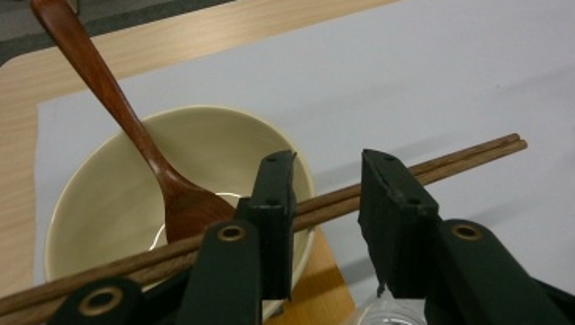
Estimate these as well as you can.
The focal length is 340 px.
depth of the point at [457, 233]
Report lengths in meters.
0.068 meters
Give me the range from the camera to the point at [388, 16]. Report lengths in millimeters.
321 millimeters
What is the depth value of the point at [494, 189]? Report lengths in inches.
8.9 inches
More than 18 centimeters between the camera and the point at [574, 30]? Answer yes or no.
yes
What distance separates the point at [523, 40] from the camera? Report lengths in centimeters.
29.6 centimeters
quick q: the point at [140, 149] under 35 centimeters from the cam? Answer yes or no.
yes
